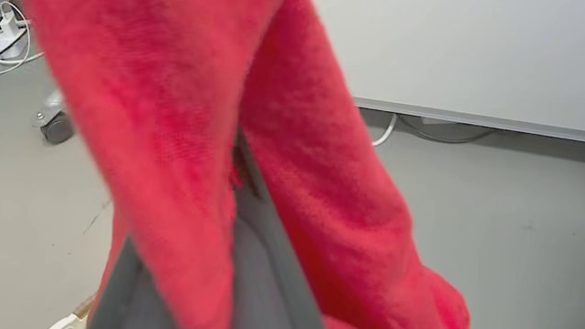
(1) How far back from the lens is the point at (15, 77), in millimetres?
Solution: About 984 mm.
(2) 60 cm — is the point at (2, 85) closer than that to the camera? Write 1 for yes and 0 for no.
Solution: 0
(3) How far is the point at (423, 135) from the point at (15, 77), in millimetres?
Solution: About 926 mm.
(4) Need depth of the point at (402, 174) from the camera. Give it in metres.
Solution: About 0.756 m.
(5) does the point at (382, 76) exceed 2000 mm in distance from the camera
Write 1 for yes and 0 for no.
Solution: 0
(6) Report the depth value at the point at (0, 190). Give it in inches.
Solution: About 29.3 in.
